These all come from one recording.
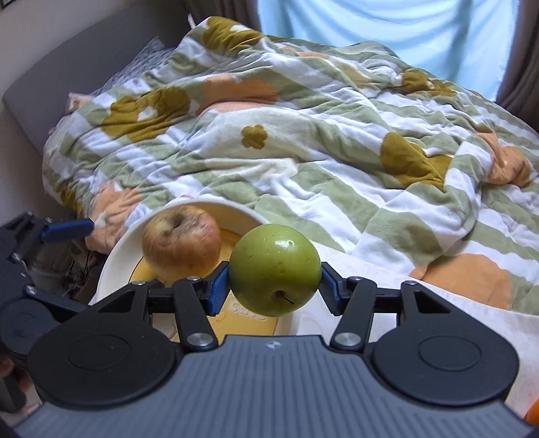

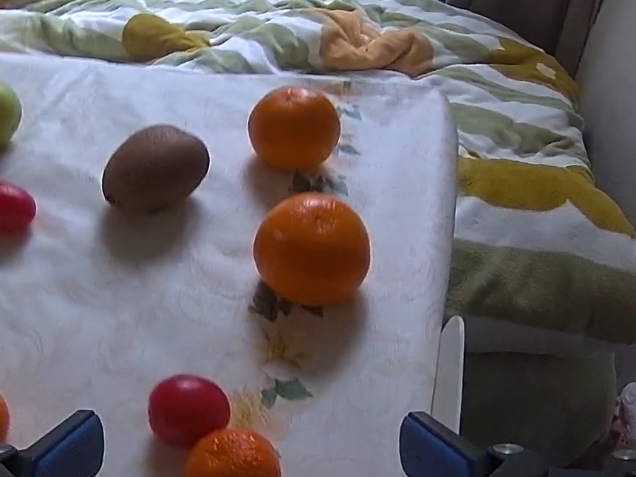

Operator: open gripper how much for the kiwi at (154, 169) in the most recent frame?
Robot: 2.3 inches
